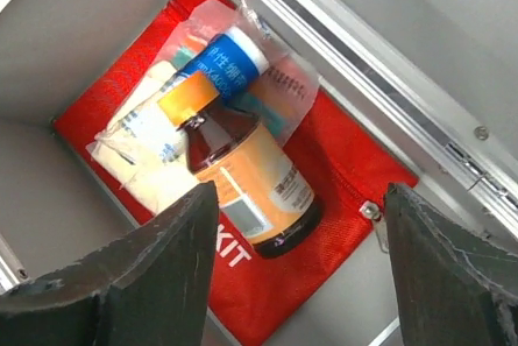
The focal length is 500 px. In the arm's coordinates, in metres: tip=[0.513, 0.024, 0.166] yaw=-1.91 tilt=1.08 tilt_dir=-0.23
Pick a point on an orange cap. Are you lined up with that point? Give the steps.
Orange cap: pixel (193, 93)
Where the gripper would land if lowered straight down: (350, 209)
Offset right in the image ~ -0.071 m
Offset up in the image ~ 0.054 m
Image right, in the arm's axes = (cos(yaw), sin(yaw)) = (cos(-1.91), sin(-1.91)) = (-0.333, -0.943)
Image up, in the arm's axes = (-sin(yaw), cos(yaw)) = (0.943, -0.333)
Move = offset right * image right + offset up * image up = -0.071 * (-0.333, -0.943) + 0.054 * (0.943, -0.333) = (0.075, 0.049) m
Goal = tip + move = (0.513, 0.024) + (0.075, 0.049) = (0.588, 0.073) m
Distance to move = sqrt(0.075**2 + 0.049**2) = 0.090 m
Lined up (within 0.02 m)? 0.090 >= 0.02, so no
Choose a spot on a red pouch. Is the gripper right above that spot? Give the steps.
Red pouch: pixel (262, 288)
Where the gripper would land if lowered straight down: (350, 209)
Offset right in the image ~ -0.051 m
Offset up in the image ~ -0.045 m
Image right, in the arm's axes = (cos(yaw), sin(yaw)) = (cos(-1.91), sin(-1.91)) = (-0.333, -0.943)
Image up, in the arm's axes = (-sin(yaw), cos(yaw)) = (0.943, -0.333)
Move = offset right * image right + offset up * image up = -0.051 * (-0.333, -0.943) + (-0.045) * (0.943, -0.333) = (-0.025, 0.063) m
Goal = tip + move = (0.513, 0.024) + (-0.025, 0.063) = (0.488, 0.087) m
Distance to move = sqrt((-0.025)**2 + 0.063**2) = 0.068 m
Lined up (within 0.02 m)? 0.068 >= 0.02, so no
